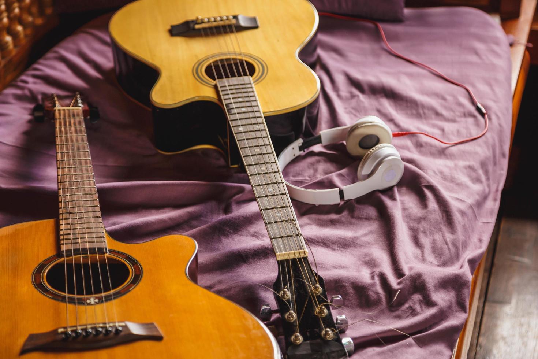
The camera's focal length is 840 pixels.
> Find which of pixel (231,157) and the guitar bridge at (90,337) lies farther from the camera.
Pixel (231,157).
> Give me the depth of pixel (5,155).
About 1.58 m.
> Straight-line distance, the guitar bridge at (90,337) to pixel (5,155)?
About 0.55 m.
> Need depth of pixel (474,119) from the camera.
About 1.71 m.
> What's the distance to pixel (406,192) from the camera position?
About 1.53 m.
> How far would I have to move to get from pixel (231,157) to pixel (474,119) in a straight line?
About 0.51 m.
